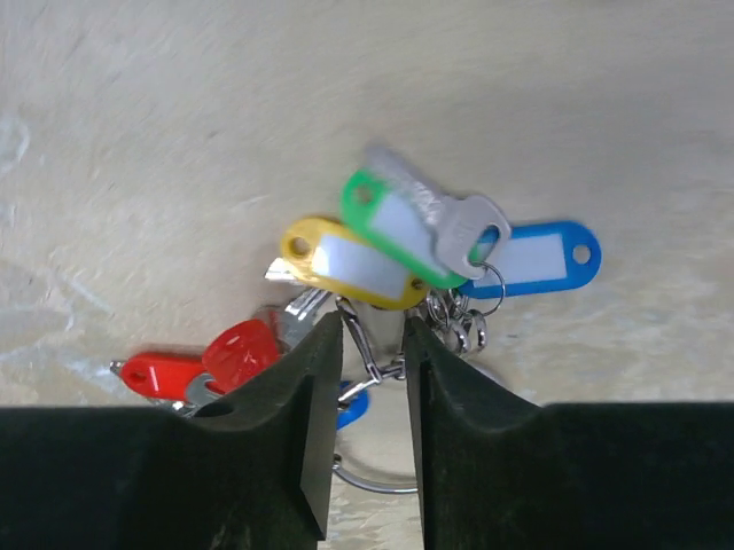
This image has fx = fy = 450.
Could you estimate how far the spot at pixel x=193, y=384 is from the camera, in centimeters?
Relative to the camera, the spot at pixel x=193, y=384 sits at a depth of 16.6 centimetres.

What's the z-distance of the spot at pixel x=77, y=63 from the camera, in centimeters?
The depth of the spot at pixel x=77, y=63 is 11.7 centimetres.

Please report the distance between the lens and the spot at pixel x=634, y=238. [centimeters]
In this image, the depth of the spot at pixel x=634, y=238 is roughly 15.1 centimetres.

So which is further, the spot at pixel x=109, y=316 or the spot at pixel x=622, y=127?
Between the spot at pixel x=622, y=127 and the spot at pixel x=109, y=316, the one that lies farther from the camera is the spot at pixel x=109, y=316.

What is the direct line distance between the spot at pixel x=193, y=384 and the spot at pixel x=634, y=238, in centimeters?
In the real scene, the spot at pixel x=193, y=384 and the spot at pixel x=634, y=238 are separated by 16.4 centimetres, point to point.

